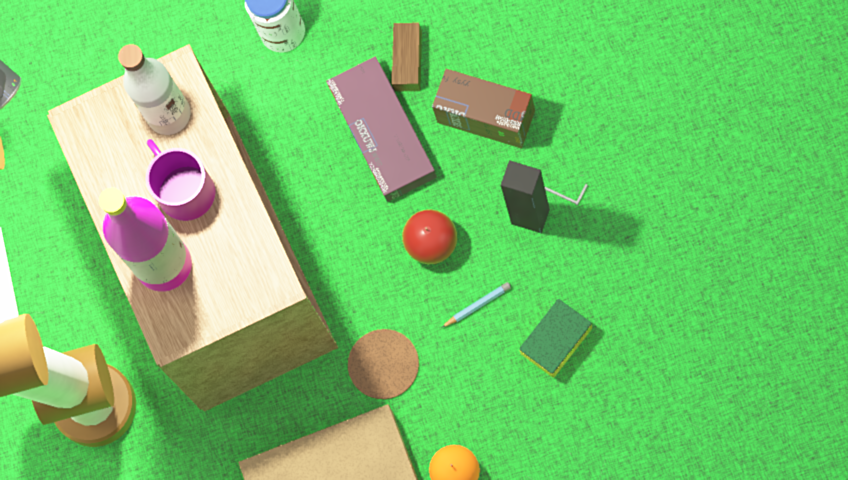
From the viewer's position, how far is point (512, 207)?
3476mm

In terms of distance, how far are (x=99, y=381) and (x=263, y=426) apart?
0.890ft

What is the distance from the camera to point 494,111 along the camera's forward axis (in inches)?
139.30

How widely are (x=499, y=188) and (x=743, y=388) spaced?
1.473 ft

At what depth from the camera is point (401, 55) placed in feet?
11.880

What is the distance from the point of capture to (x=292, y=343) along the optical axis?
3.433m

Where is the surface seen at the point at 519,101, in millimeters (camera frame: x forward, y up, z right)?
(3538, 195, 134)

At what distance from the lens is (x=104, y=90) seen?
3378 mm

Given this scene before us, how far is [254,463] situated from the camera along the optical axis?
11.386 feet

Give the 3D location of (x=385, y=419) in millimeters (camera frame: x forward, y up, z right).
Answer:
(3467, -247, -53)

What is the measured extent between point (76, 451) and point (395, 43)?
2.424 feet

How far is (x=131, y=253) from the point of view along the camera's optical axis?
3.114 meters

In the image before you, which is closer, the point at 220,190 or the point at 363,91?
the point at 220,190

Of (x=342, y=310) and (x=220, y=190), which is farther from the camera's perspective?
(x=342, y=310)

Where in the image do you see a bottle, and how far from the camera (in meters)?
(144, 240), 3.103 meters

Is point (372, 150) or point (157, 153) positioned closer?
point (157, 153)

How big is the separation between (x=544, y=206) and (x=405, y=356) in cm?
28.7

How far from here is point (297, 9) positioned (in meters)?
3.623
